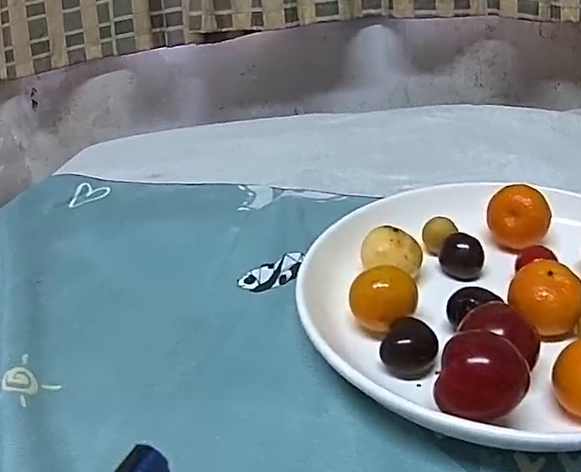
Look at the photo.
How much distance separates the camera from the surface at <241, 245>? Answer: 41.0 centimetres
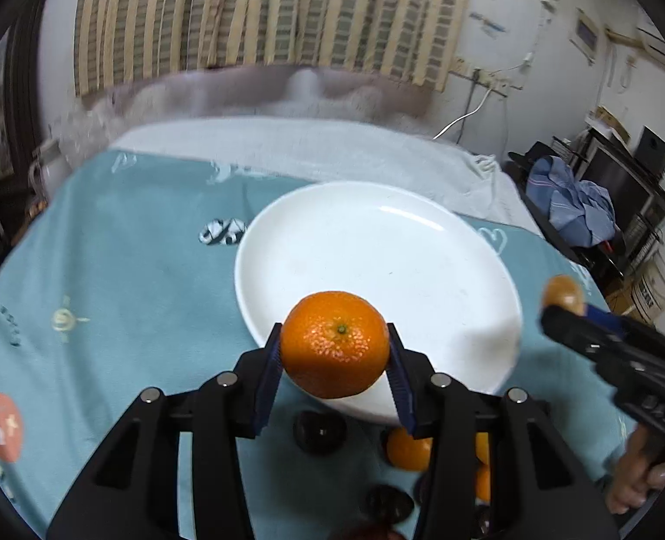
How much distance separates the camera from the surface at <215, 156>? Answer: 36.7 centimetres
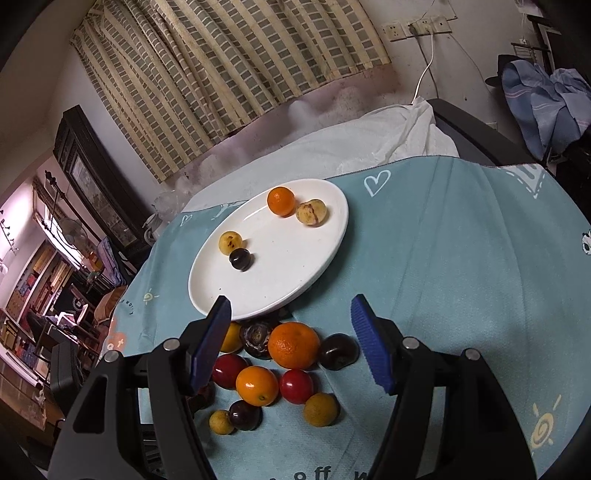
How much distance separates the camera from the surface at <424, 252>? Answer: 17.9 centimetres
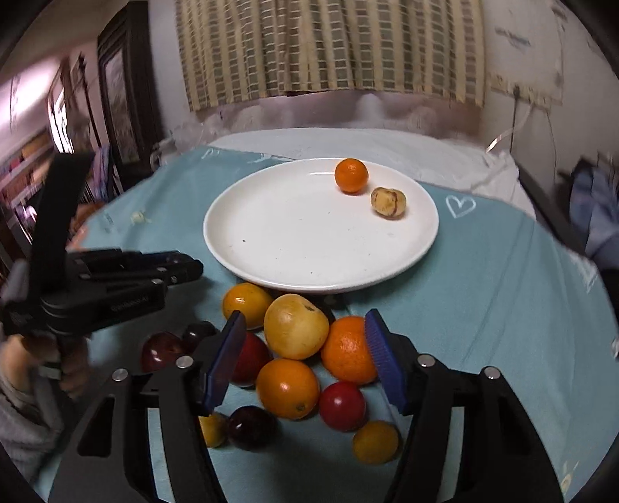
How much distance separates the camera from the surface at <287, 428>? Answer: 12.0 centimetres
